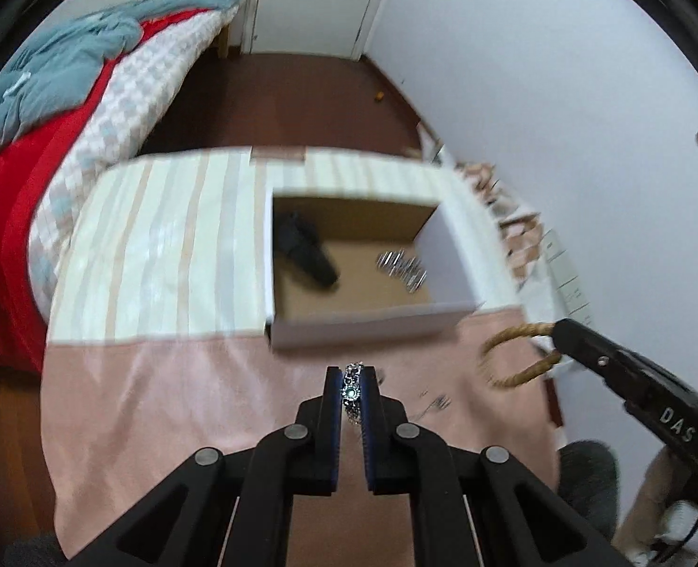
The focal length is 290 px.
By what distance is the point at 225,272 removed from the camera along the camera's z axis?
260 mm

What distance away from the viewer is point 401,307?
29.1 centimetres

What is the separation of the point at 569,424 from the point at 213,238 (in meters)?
1.05

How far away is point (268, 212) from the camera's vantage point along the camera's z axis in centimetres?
22.1

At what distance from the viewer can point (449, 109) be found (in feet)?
3.60

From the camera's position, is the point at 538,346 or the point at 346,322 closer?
the point at 346,322

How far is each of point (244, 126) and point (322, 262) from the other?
3.665 ft

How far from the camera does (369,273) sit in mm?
301

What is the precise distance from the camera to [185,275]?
0.25 m

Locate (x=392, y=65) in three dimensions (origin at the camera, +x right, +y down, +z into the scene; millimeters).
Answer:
(274, -1403, 1455)

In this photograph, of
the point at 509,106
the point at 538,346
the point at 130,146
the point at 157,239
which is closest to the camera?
the point at 157,239

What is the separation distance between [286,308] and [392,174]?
0.26 metres

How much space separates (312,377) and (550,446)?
31.4 centimetres

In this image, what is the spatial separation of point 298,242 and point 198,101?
1.41 meters

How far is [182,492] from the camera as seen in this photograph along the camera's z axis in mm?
45

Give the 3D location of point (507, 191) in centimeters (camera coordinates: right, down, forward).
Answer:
(51.8, -31.1, 81.7)

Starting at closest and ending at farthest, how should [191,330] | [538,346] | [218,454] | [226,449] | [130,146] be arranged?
[218,454] → [226,449] → [191,330] → [130,146] → [538,346]

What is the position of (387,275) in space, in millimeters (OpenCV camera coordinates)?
(41, -8, 305)

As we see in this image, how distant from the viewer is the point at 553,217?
0.72 meters

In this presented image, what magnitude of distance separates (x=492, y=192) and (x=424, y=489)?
0.85 m

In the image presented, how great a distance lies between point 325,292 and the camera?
0.907ft

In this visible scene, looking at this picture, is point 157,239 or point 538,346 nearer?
point 157,239

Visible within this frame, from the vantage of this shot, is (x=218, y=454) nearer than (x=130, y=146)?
Yes
